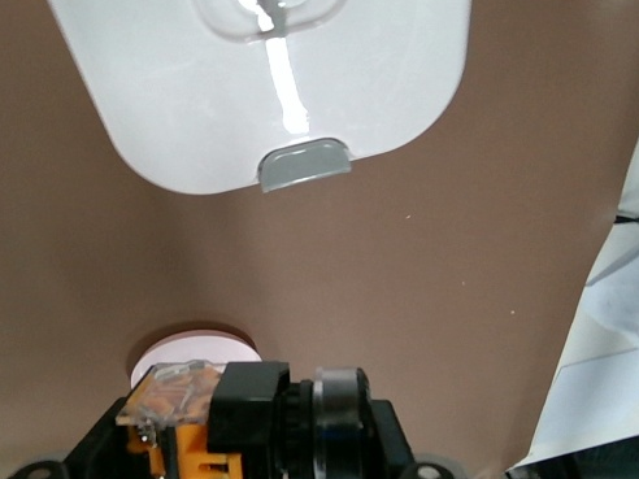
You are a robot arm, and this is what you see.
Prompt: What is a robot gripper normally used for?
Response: Grasping and moving objects

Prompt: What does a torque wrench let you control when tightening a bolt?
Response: How much torque is applied

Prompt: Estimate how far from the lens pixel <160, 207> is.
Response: approx. 0.52 m

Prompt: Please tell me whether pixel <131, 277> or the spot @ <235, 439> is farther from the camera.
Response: pixel <131, 277>

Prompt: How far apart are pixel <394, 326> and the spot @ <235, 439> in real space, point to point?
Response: approx. 0.64 m

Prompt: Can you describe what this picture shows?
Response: A black and orange gripper is at the bottom of the view over a brown surface, with a white object with a grey tab at the top and some pale material at the right edge.

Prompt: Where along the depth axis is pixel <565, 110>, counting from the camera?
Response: approx. 0.58 m

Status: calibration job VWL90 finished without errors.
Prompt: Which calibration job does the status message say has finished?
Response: VWL90

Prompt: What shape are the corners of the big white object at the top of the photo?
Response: Its corners are rounded.

